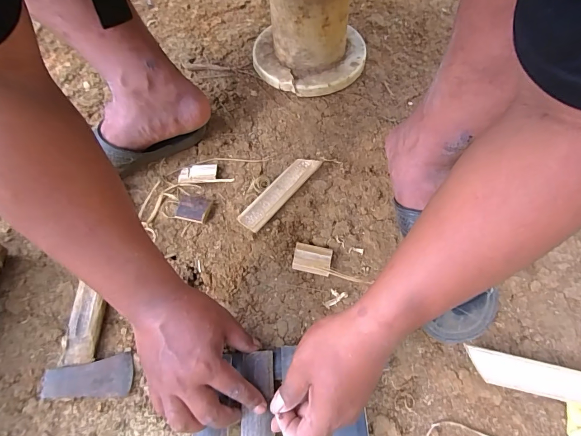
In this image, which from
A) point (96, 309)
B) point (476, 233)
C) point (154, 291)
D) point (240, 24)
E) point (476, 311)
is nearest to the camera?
point (476, 233)

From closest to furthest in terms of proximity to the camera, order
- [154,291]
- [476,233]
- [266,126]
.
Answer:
[476,233] < [154,291] < [266,126]

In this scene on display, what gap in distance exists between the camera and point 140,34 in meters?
0.442

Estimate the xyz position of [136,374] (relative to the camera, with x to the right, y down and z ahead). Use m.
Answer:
(-0.176, 0.180, 0.408)

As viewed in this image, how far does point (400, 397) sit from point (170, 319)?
25.7 centimetres

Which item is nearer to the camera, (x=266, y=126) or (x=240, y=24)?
(x=266, y=126)

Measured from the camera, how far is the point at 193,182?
1.732 feet

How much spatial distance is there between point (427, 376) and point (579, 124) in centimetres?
30.4

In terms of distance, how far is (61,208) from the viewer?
274 mm

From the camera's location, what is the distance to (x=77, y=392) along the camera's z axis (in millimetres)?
389

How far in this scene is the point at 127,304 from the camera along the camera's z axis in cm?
32.4

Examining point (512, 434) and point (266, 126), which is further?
point (266, 126)

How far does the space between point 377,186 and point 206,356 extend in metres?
0.326

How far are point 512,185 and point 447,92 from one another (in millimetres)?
173

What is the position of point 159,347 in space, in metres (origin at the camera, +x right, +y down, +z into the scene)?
(-0.120, 0.119, 0.327)

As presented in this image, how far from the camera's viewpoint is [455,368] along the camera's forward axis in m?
0.381

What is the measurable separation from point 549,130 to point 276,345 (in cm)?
33.8

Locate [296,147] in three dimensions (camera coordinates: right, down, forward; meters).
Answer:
(0.011, -0.112, 0.549)

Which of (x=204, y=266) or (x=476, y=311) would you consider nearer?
(x=476, y=311)

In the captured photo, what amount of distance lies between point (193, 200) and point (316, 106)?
25.5 cm

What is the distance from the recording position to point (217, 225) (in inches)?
19.65

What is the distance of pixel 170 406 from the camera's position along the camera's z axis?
325 mm

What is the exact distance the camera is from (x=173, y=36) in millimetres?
700
